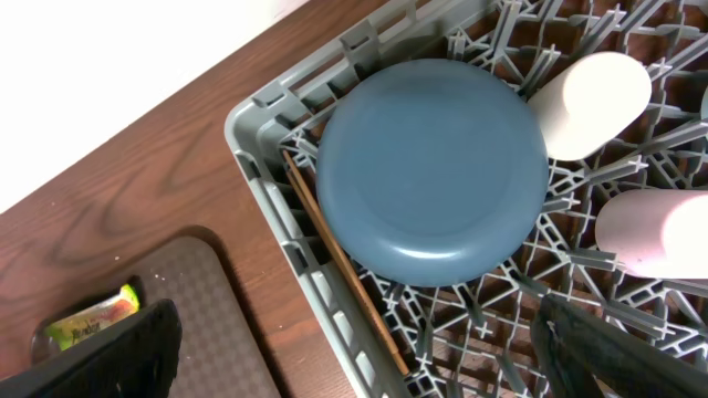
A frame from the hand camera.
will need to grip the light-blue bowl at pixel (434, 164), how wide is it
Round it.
0.18 metres
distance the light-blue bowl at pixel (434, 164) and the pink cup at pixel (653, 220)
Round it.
0.16 metres
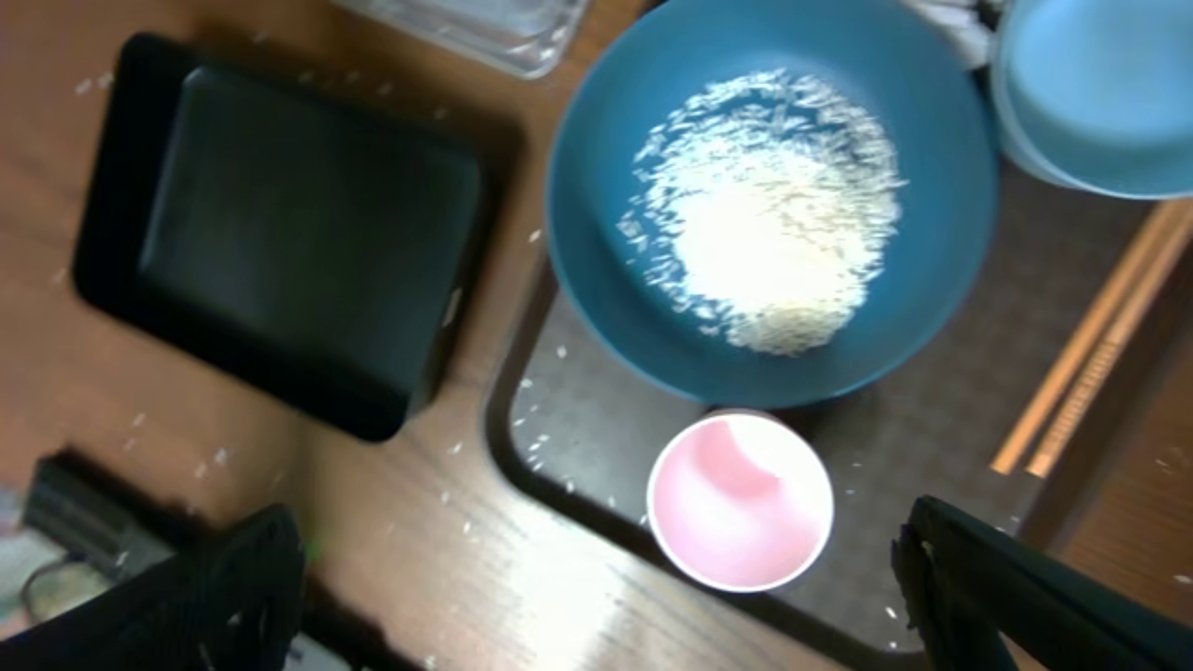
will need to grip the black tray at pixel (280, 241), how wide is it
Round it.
0.19 metres
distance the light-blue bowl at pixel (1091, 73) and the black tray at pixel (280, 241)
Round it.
0.47 metres
